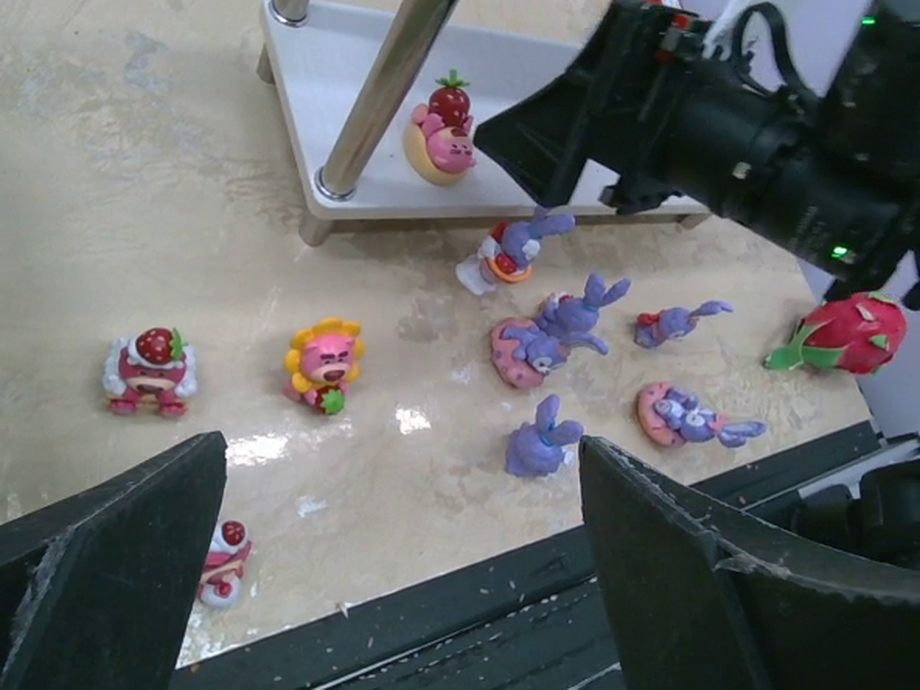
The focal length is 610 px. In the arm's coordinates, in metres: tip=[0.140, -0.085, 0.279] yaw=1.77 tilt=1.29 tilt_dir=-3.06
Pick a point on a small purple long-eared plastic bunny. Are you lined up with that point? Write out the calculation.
Small purple long-eared plastic bunny: at (535, 454)
Spot straight below the gripper: (248, 538)
Gap right in the image ≈ 0.199 m
Gap up in the image ≈ 0.072 m
Image right, in the arm's axes = (cos(yaw), sin(yaw)) = (cos(1.77), sin(1.77)) = (-0.198, 0.980)
Image up, in the arm's axes = (-sin(yaw), cos(yaw)) = (-0.980, -0.198)
Move = gap right * image right + gap up * image up = 0.199 * (-0.198, 0.980) + 0.072 * (-0.980, -0.198) = (-0.110, 0.181) m
Goal = tip + move = (0.140, -0.085) + (-0.110, 0.181) = (0.030, 0.096) m
Length of the move = sqrt((-0.110)^2 + 0.181^2) = 0.212 m
Lined up (within 0.02 m)? 0.212 >= 0.02, so no
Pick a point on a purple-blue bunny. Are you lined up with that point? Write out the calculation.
Purple-blue bunny: at (569, 316)
Spot straight below the gripper: (248, 538)
Gap right in the image ≈ 0.242 m
Gap up in the image ≈ 0.194 m
Image right, in the arm's axes = (cos(yaw), sin(yaw)) = (cos(1.77), sin(1.77)) = (-0.198, 0.980)
Image up, in the arm's axes = (-sin(yaw), cos(yaw)) = (-0.980, -0.198)
Move = gap right * image right + gap up * image up = 0.242 * (-0.198, 0.980) + 0.194 * (-0.980, -0.198) = (-0.238, 0.199) m
Goal = tip + move = (0.140, -0.085) + (-0.238, 0.199) = (-0.098, 0.114) m
Length of the move = sqrt((-0.238)^2 + 0.199^2) = 0.310 m
Lined up (within 0.02 m)? 0.310 >= 0.02, so no
